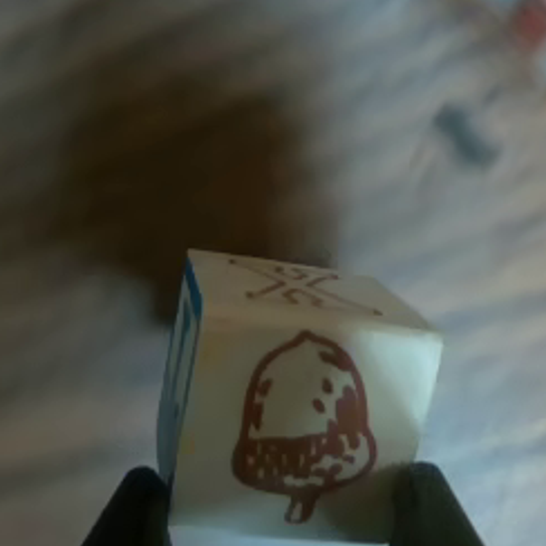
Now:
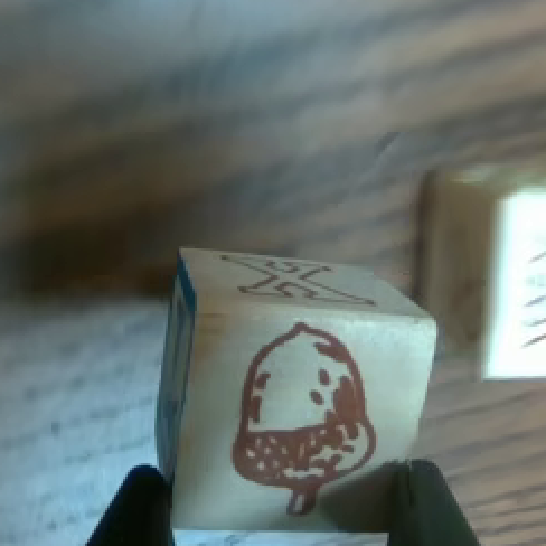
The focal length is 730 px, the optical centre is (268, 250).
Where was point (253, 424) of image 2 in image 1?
moved
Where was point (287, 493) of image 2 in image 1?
moved
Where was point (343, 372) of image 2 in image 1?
moved
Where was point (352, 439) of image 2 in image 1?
moved
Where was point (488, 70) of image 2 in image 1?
out of view
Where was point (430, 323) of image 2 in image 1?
moved
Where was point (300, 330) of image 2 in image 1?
moved
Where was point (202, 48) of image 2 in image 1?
out of view
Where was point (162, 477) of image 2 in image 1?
on the gripper
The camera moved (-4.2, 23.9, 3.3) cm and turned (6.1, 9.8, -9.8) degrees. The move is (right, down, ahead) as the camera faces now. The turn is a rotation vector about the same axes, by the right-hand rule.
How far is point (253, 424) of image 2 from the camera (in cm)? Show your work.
Same point in image 1: it moved, so can't triangulate
Depth by eye ≈ 8.6 cm
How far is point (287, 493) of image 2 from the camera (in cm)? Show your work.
Same point in image 1: it moved, so can't triangulate
Depth by eye ≈ 8.8 cm
